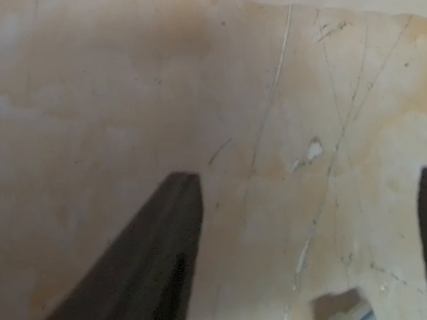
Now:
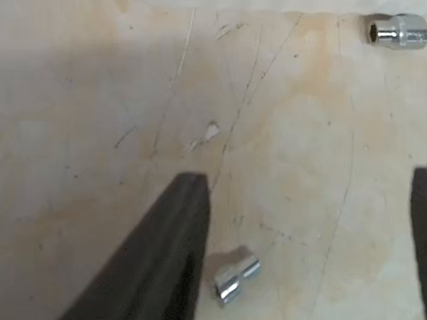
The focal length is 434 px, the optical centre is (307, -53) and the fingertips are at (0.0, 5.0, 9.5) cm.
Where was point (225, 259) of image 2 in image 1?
[334, 304]
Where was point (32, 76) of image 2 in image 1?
[118, 75]
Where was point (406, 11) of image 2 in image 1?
out of view
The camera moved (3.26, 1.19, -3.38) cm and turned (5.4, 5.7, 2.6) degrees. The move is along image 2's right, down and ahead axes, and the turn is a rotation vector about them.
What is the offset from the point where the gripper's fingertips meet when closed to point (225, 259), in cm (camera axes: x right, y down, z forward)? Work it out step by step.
Match in image 1: (334, 304)
Lens distortion: small
With the camera's turn undone = (334, 304) rotated by (-5.4, -5.7, -2.6) degrees = (310, 376)
Shift in y = 376 - 259 = 117 px
Pixels from centre = 376 - (-53) = 429 px
Depth = (focal length · move down - pixels from centre · move ahead) / shift = (434 · 1.19 - 429 · (-3.38)) / 117 = (516.46 - (-1450.02)) / 117 = 1966.48 / 117 = 16.8 cm
Right of the camera ≈ -3.2 cm
Down from the camera ≈ 11.4 cm
Offset = (right, down, depth) - fingertips = (-3.2, 11.4, 16.8) - (0.0, 5.0, 9.5) = (-3.2, 6.4, 7.3) cm
If I closed now, would that point be between the fingertips? no
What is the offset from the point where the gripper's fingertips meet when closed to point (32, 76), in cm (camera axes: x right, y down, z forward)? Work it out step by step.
Match in image 1: (118, 75)
Lens distortion: small
With the camera's turn undone = (118, 75) rotated by (-5.4, -5.7, -2.6) degrees = (64, 139)
Shift in y = 139 - 76 = 63 px
Pixels from centre = 139 - (-53) = 192 px
Depth = (focal length · move down - pixels from centre · move ahead) / shift = (434 · 1.19 - 192 · (-3.38)) / 63 = (516.46 - (-648.96)) / 63 = 1165.42 / 63 = 18.5 cm
Right of the camera ≈ -11.8 cm
Down from the camera ≈ 5.2 cm
Offset = (right, down, depth) - fingertips = (-11.8, 5.2, 18.5) - (0.0, 5.0, 9.5) = (-11.8, 0.2, 9.0) cm
If I closed now, would that point be between the fingertips? no
